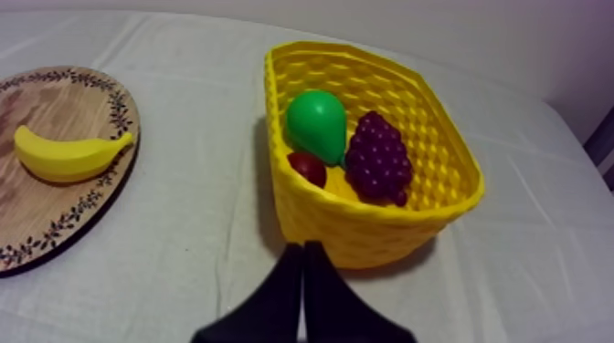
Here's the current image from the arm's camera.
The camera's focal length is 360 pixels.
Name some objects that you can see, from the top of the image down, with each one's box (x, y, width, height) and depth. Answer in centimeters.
yellow basket: [265, 42, 219, 226]; 31.5 cm
round wooden board: [0, 67, 140, 209]; 23.8 cm
green toy pear: [286, 90, 60, 75]; 34.2 cm
purple grape bunch: [345, 110, 68, 97]; 34.0 cm
yellow toy banana: [14, 126, 118, 56]; 24.9 cm
dark red toy fruit: [288, 152, 39, 37]; 31.1 cm

